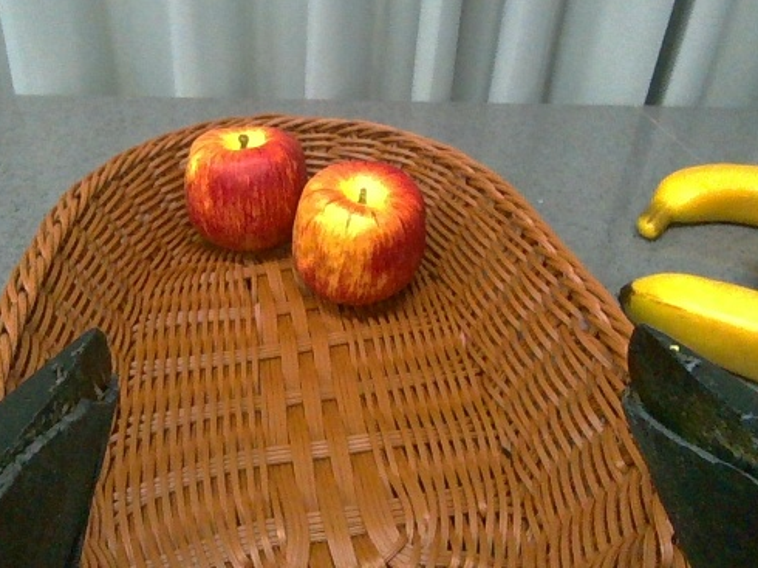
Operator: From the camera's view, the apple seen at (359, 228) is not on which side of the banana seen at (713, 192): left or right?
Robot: right
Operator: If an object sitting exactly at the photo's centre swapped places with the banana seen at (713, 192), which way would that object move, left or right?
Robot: right
